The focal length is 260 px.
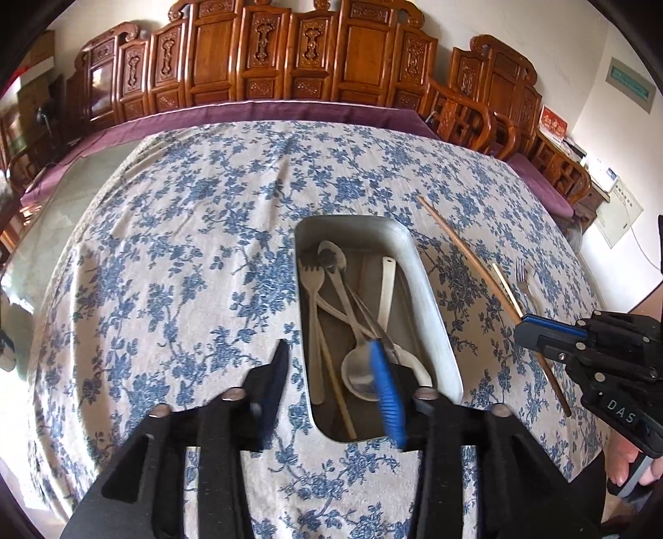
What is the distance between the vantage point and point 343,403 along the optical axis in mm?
202

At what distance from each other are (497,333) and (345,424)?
0.714ft

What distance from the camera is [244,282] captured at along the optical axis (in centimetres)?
26.0

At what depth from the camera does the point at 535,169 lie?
0.966 metres

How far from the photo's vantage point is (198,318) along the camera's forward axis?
0.759 ft

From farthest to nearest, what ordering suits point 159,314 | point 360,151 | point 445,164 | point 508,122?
point 508,122 > point 445,164 > point 360,151 > point 159,314

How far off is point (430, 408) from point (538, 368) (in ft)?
1.019

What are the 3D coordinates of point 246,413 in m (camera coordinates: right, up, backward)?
(-0.028, -0.043, -0.073)

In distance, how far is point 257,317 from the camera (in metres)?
0.243

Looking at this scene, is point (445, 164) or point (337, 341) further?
point (445, 164)

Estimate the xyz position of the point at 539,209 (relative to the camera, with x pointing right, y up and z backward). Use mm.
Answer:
(557, 195, -491)

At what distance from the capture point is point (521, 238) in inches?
15.36

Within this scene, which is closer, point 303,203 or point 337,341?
point 337,341

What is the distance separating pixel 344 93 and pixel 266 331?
1174mm

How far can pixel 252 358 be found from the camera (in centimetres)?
22.0

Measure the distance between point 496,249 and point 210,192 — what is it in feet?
1.515

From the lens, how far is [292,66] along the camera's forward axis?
0.827 meters
